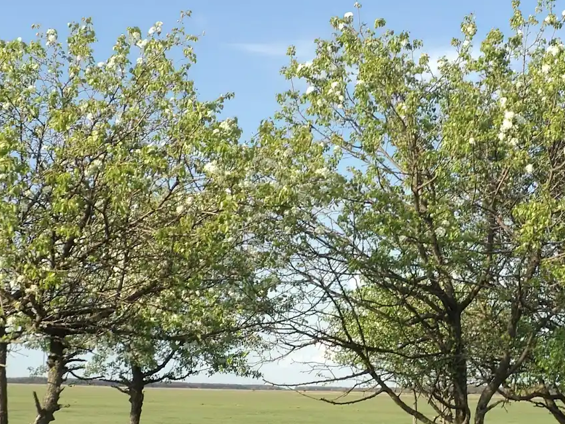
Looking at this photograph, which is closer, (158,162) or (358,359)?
(158,162)

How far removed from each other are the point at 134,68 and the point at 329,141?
374cm

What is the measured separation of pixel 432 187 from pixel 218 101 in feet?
13.8

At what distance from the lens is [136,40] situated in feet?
49.4

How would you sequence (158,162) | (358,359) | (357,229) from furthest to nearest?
(358,359) > (357,229) > (158,162)

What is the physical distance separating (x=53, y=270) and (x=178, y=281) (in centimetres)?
197

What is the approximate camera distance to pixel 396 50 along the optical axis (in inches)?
614

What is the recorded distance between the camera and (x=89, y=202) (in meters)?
13.0

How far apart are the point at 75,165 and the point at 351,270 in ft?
17.4

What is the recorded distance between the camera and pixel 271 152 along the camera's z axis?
14465mm

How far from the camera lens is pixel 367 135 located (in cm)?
1529

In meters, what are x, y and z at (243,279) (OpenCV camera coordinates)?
(-0.69, 1.24, 14.70)

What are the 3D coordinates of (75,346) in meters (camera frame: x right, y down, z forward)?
(-3.60, 2.38, 14.46)

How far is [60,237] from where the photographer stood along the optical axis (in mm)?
13249

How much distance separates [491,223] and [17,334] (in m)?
8.60

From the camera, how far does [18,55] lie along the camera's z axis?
48.3 feet

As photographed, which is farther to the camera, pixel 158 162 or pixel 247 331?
pixel 247 331

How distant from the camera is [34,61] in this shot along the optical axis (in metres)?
14.9

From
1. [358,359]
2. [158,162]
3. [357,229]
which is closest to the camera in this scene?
[158,162]

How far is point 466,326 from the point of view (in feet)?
57.4

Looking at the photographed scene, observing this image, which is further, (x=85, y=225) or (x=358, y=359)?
(x=358, y=359)

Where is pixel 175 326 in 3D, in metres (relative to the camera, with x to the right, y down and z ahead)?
(-1.73, 1.88, 13.25)

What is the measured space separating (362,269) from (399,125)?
281 centimetres
